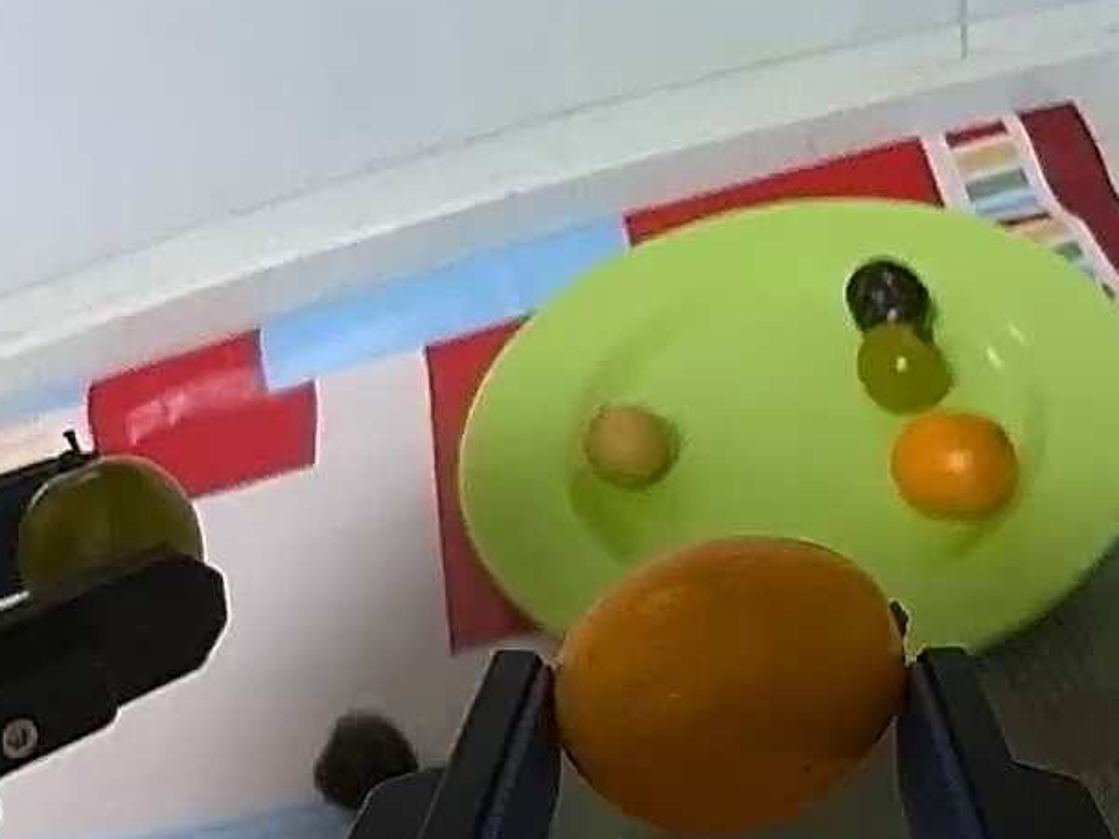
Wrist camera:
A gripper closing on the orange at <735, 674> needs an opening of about 35mm.
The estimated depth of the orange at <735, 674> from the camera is 108mm.
